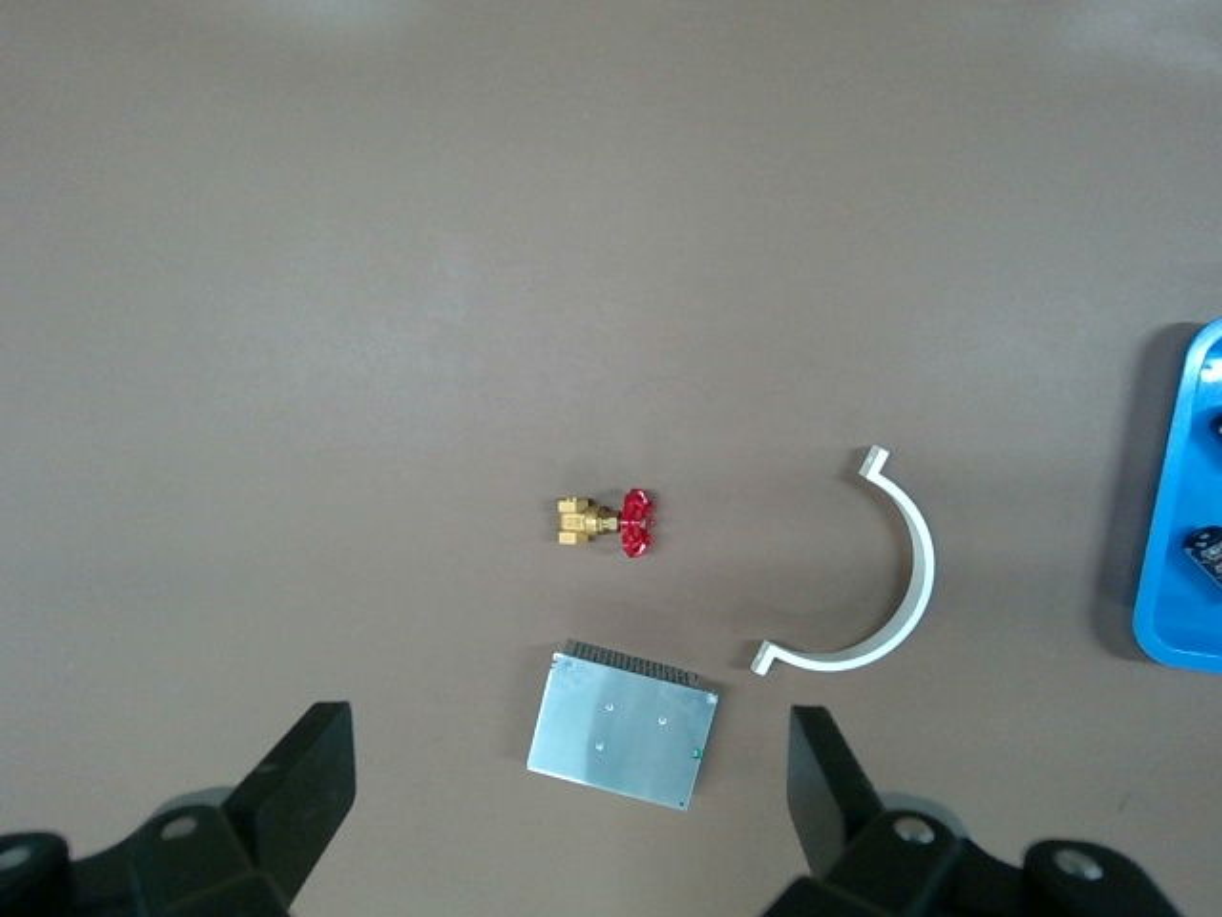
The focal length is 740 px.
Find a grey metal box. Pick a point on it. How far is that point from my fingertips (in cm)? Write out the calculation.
Where the fingertips would meet: pixel (570, 746), depth ≈ 16.4 cm
Grey metal box: pixel (625, 721), depth ≈ 56.6 cm
Forward = object depth - fingertip depth = 56.6 - 16.4 = 40.2 cm
Right of the fingertips ≈ 1.7 cm
Down from the fingertips ≈ 13.3 cm
Total distance = √(forward² + right² + down²) = √(40.2² + 1.7² + 13.3²) = 42.4 cm
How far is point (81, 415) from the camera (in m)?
0.607
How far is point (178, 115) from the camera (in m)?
0.583
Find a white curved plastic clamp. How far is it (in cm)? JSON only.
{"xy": [905, 619], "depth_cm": 56.3}
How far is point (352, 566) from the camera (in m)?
0.607
